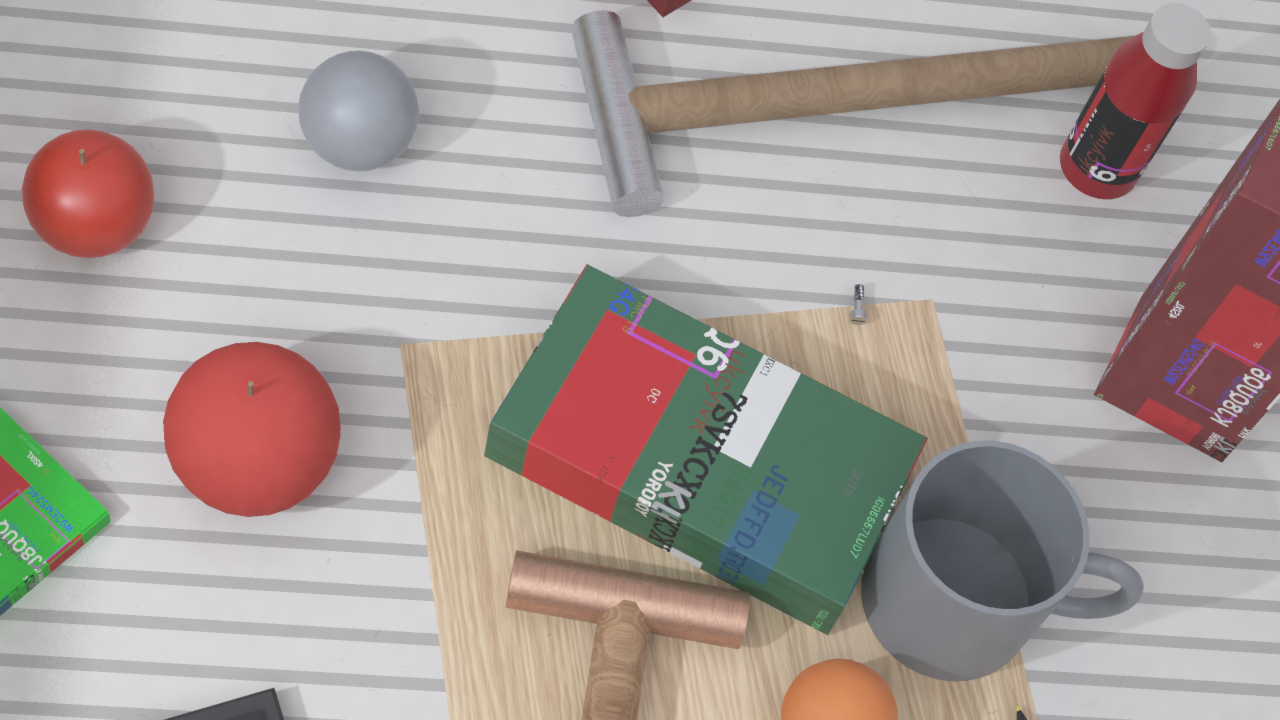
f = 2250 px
pixel 546,442 camera range	1047 mm
the bolt seen at 858,310 camera range	1136 mm
the bottle seen at 1135,103 camera range	1122 mm
pixel 812,561 camera range	1038 mm
the hammer seen at 792,94 camera range	1173 mm
pixel 632,419 camera range	1058 mm
